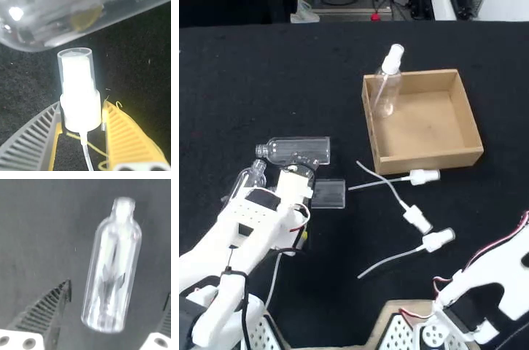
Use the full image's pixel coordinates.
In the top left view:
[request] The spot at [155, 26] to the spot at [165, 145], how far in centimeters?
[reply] 8.6
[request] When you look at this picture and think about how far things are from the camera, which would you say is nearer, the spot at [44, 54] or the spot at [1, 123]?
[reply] spot at [44, 54]
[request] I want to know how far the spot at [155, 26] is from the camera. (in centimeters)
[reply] 10.9
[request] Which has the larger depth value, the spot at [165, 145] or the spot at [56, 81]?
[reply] spot at [165, 145]
